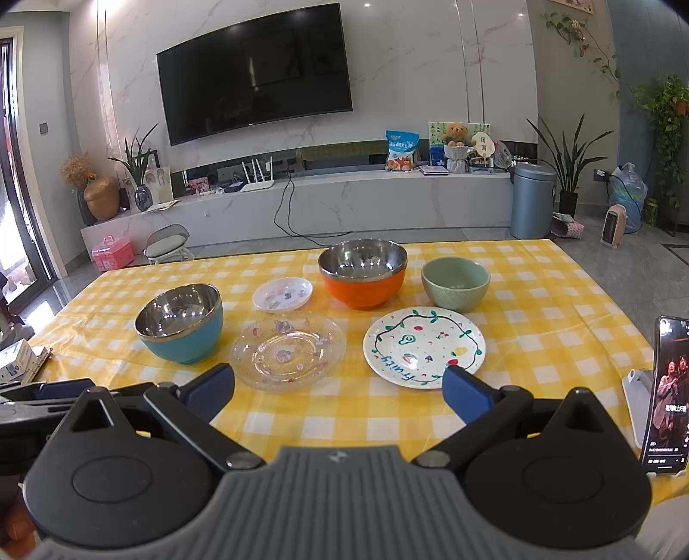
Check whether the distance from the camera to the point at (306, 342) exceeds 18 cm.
Yep.
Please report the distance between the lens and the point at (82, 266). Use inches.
80.9 in.
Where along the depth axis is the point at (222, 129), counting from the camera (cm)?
170.1 cm.
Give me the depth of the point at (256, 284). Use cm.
56.1 cm.
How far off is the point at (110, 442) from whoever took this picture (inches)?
2.0 in.
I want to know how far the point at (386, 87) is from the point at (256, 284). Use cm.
160.0 cm.
